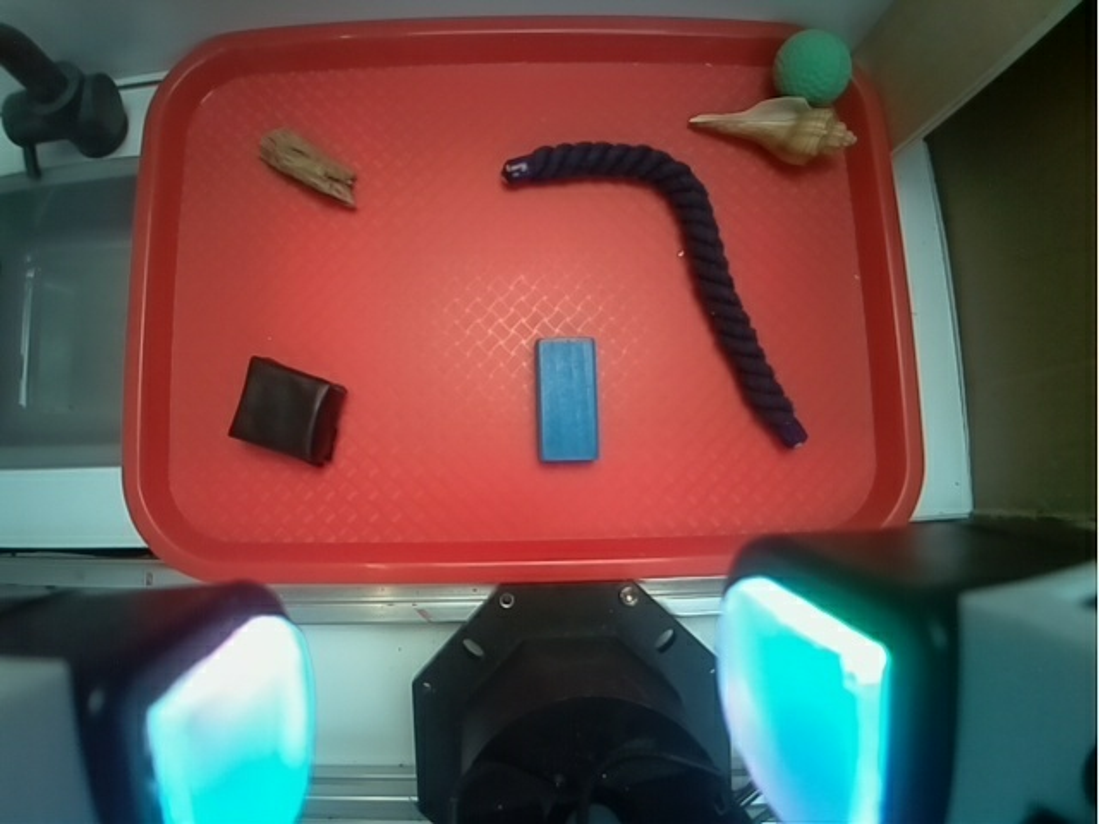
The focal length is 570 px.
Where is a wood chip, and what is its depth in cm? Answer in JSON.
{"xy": [309, 167], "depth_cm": 28.7}
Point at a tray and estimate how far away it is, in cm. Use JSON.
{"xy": [516, 515], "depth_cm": 28.8}
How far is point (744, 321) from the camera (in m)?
0.289
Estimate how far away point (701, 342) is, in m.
0.296
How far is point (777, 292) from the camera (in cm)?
29.9
